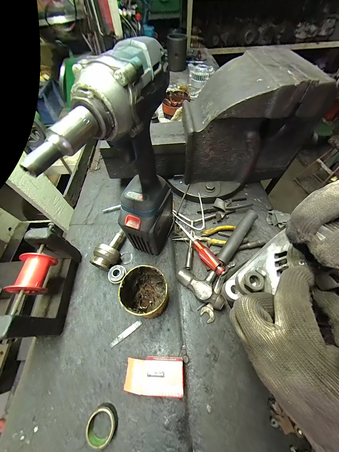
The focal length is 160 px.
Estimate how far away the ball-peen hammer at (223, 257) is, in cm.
35.8
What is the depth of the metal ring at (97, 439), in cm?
23.8
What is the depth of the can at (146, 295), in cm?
29.2
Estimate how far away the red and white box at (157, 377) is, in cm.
26.0
